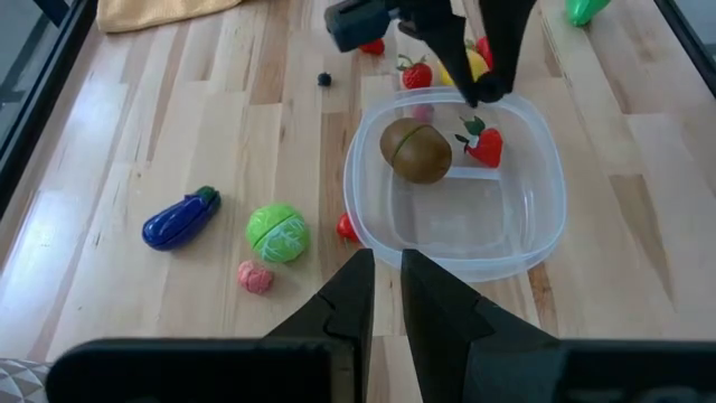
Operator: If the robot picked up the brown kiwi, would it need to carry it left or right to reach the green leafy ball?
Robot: left
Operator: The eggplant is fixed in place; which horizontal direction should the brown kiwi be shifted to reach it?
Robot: left
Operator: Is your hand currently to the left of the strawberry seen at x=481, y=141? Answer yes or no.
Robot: Yes.
